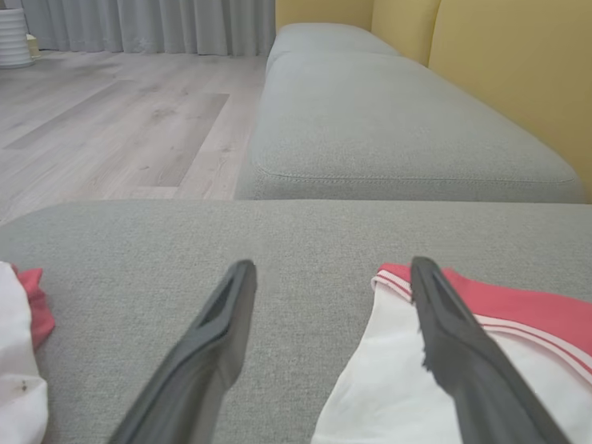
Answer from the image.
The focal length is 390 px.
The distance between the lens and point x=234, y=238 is 0.3 m.
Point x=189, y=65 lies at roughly 3.1 m from the camera.
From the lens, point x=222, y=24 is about 3.4 m away.
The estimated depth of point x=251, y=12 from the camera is 3.4 m.
